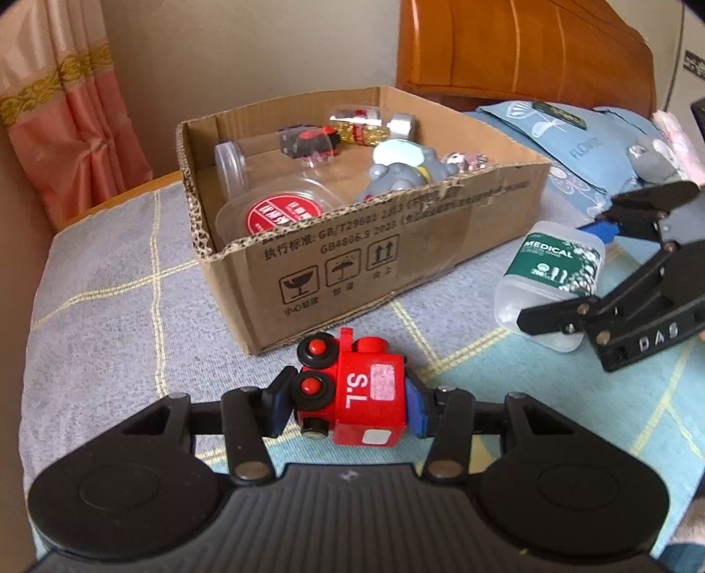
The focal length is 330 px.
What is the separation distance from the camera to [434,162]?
23.3cm

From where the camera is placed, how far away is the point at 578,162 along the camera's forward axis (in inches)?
22.55

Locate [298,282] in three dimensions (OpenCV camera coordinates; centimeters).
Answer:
(-2.5, -0.6, 15.7)

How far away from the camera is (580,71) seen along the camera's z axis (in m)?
0.772

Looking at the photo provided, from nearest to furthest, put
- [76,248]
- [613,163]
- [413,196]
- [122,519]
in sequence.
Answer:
[122,519] → [413,196] → [76,248] → [613,163]

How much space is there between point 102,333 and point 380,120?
0.324 meters

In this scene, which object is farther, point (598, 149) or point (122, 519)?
point (598, 149)

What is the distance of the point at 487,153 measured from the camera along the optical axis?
0.262 metres

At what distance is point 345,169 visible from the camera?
301mm

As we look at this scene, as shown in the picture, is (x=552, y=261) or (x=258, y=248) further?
(x=552, y=261)

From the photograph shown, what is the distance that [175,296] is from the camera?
21.3 cm

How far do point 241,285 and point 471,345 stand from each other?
0.453 ft

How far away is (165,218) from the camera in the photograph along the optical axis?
27.4 cm

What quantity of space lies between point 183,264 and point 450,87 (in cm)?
80.8

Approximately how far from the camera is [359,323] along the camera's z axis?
202 millimetres

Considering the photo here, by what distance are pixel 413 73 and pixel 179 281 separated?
29.95 inches

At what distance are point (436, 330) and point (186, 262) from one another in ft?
0.632

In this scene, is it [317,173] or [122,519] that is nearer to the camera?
[122,519]

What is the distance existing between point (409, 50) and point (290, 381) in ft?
2.780

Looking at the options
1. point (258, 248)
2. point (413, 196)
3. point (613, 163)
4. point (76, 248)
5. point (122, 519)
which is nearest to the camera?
point (122, 519)

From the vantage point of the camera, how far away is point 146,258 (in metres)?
0.237

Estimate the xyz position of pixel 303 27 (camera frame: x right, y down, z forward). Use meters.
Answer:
(-0.119, -0.701, 0.638)

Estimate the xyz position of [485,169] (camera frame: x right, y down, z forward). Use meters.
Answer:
(0.081, -0.076, 0.174)
